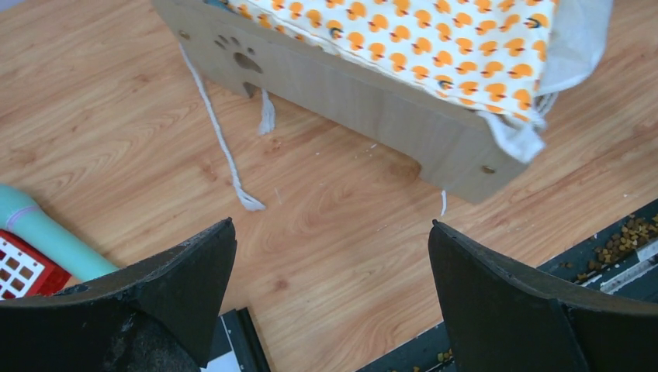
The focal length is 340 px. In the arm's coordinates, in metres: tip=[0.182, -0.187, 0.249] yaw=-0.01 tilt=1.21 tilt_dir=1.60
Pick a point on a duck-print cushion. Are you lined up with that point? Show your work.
Duck-print cushion: at (460, 46)
Going straight down, the gripper lands at: (352, 272)
Error right in the image ~ 0.100 m
Error up in the image ~ 0.179 m
Image right, in the arm's axes = (cos(yaw), sin(yaw)) = (cos(-0.01), sin(-0.01)) = (1.000, -0.010)
Image up, in the arm's axes = (-sin(yaw), cos(yaw)) = (0.010, 1.000)
Move = error right * image right + error up * image up = 0.100 * (1.000, -0.010) + 0.179 * (0.010, 1.000) = (0.102, 0.178) m
New position = tip + move = (0.182, -0.187) + (0.102, 0.178) = (0.284, -0.009) m
Length of the move = sqrt(0.102**2 + 0.178**2) = 0.205 m
Lined up (within 0.02 m)? 0.205 >= 0.02, so no
